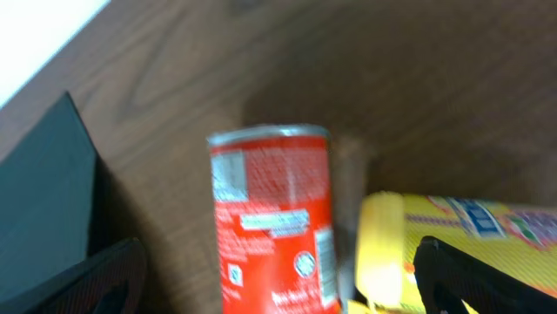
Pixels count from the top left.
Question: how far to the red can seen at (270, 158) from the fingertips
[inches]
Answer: The red can seen at (270, 158) is 2.0 inches away.

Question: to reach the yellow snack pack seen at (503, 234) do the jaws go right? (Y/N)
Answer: Y

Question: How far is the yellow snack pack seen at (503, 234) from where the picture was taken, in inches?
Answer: 4.6 inches or so.

